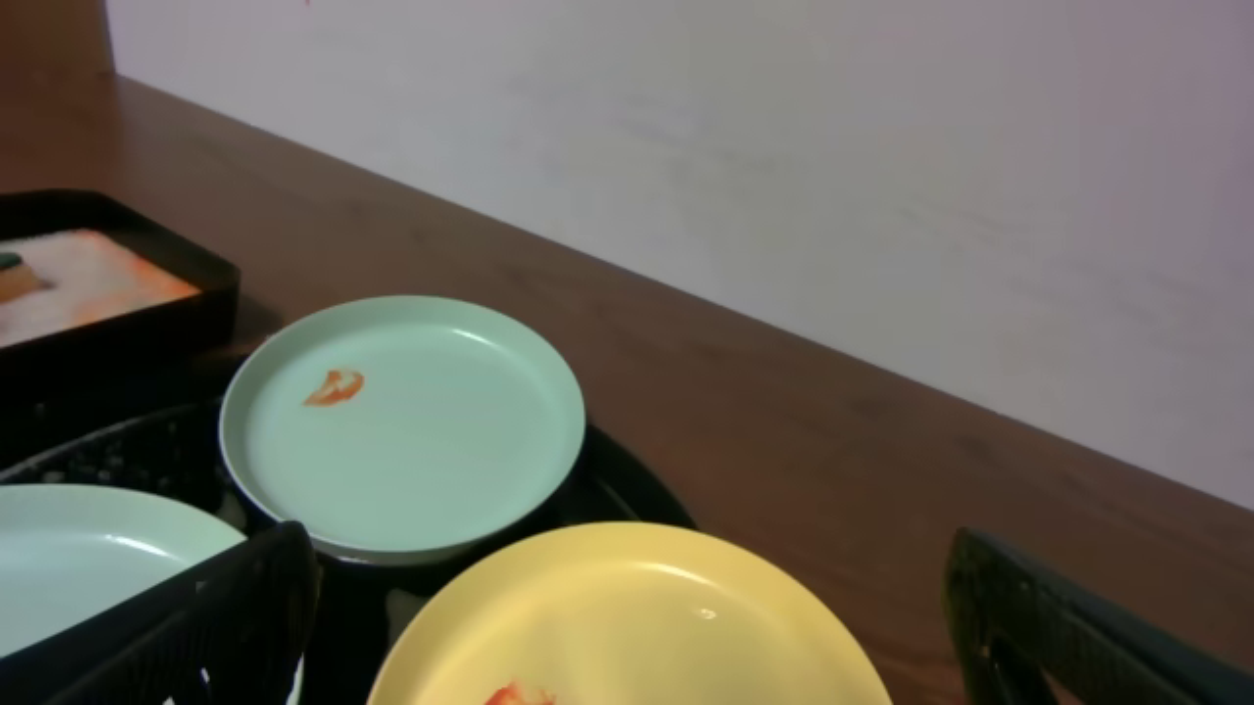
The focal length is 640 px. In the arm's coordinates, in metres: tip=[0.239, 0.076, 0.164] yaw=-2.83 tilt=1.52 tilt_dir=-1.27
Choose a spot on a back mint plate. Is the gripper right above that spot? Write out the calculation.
Back mint plate: at (402, 423)
Where the gripper would land: below the picture
Gap right in the picture: about -0.098 m
Gap up in the picture: about 0.223 m
Picture right, in the arm's axes = (cos(yaw), sin(yaw)) = (cos(-2.83), sin(-2.83)) = (-0.952, -0.307)
Picture up, in the arm's axes = (-sin(yaw), cos(yaw)) = (0.307, -0.952)
Move = gap right * picture right + gap up * picture up = -0.098 * (-0.952, -0.307) + 0.223 * (0.307, -0.952) = (0.162, -0.182) m
Goal = tip + move = (0.239, 0.076) + (0.162, -0.182) = (0.401, -0.106) m
Length of the move = sqrt(0.162^2 + (-0.182)^2) = 0.244 m
Lined up (within 0.02 m)? 0.244 >= 0.02, so no
